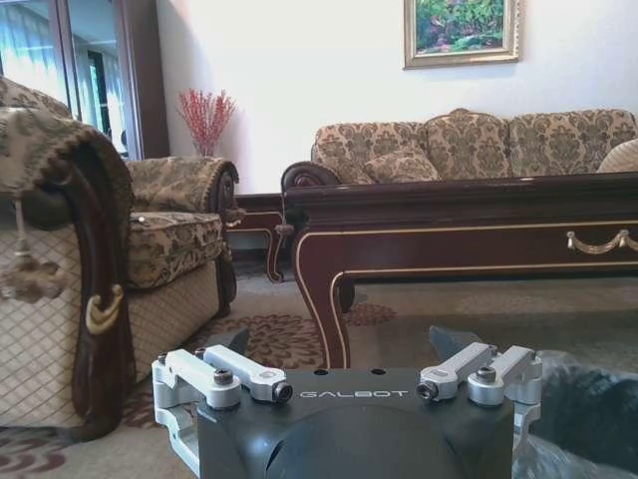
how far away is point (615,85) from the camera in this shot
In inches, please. It's 104.8 inches away.
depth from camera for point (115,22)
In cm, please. 248.2 centimeters or so.
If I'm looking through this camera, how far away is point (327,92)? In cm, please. Point (327,92) sits about 283.4 centimeters away.
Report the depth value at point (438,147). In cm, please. Somewhere near 254.3 centimeters.
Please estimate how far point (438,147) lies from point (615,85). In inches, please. Estimated: 52.6 inches.
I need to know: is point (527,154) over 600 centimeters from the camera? No
